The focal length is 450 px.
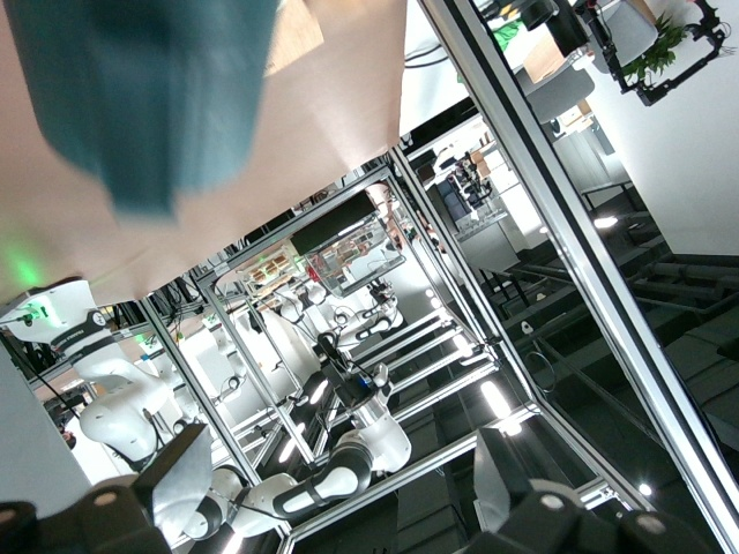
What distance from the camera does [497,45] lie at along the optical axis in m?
0.514

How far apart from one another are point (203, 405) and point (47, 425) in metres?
0.592

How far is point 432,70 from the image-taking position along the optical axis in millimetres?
1168

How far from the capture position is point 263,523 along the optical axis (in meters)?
1.047

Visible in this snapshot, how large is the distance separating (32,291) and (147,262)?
13.49 inches

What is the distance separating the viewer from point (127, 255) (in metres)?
1.174

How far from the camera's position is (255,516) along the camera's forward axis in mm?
1048

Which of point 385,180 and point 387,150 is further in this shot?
point 385,180

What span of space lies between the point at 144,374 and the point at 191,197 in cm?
48.7

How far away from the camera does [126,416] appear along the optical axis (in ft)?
3.407

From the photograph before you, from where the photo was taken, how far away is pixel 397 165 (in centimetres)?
174.1

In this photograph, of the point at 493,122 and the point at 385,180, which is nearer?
the point at 493,122

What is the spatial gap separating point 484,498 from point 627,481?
1251 millimetres

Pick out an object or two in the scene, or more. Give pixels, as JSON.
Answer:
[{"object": "cup", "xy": [149, 94]}]

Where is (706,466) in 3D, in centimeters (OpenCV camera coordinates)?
(40.6, 22.6, 54.2)

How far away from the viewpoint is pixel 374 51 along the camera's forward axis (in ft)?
2.791

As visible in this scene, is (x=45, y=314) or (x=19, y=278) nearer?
(x=19, y=278)

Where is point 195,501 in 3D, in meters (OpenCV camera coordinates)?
(-0.056, 0.069, 0.139)
